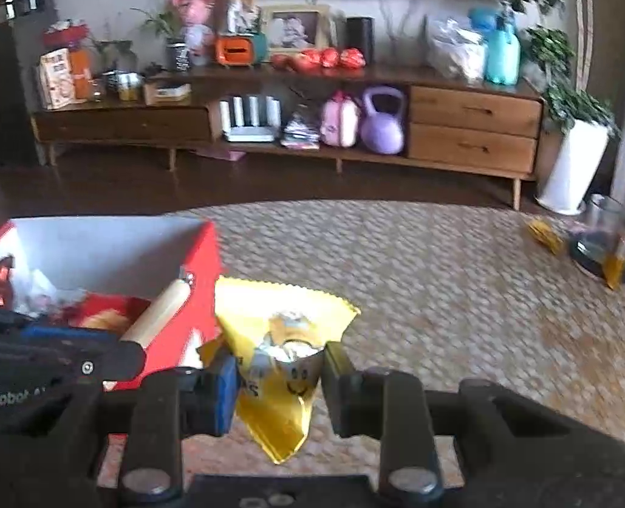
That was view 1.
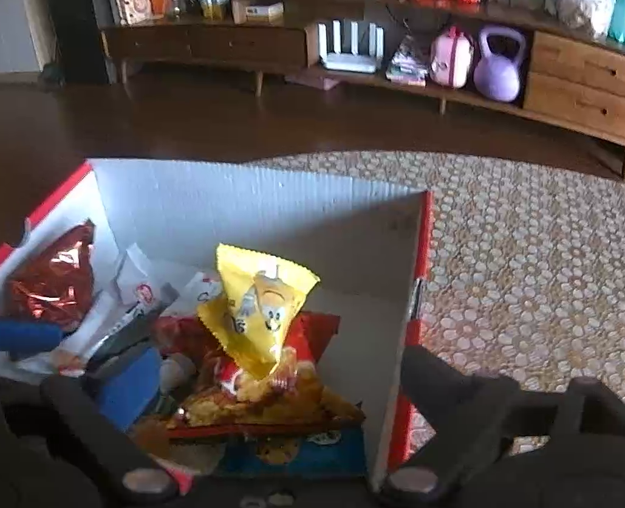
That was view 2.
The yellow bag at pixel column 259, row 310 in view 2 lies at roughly 0.21 m from the camera.
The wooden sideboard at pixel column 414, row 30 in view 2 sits 1.67 m from the camera.
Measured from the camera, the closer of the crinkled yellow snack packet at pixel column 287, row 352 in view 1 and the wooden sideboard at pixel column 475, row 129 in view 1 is the crinkled yellow snack packet.
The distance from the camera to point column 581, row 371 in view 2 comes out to 0.31 m.
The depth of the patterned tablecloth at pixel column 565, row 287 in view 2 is 0.37 m.
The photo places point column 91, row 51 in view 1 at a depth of 2.17 m.
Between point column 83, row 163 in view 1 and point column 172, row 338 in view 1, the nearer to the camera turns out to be point column 172, row 338 in view 1.
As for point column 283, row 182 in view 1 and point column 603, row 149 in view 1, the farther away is point column 283, row 182 in view 1.
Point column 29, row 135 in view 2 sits 1.88 m from the camera.
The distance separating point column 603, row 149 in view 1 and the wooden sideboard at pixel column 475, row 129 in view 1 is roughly 0.58 m.
